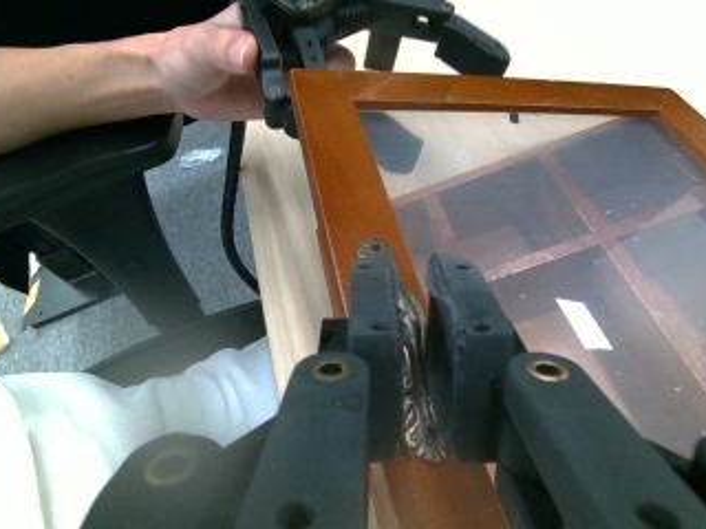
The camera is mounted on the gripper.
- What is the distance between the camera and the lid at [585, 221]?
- I'd estimate 7 inches.
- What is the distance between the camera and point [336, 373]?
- I'd estimate 3 inches.
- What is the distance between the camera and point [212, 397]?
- I'd estimate 14 inches.
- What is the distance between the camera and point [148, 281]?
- I'd estimate 20 inches.
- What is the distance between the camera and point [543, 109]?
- I'd estimate 9 inches.
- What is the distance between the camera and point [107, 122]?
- I'd estimate 14 inches.
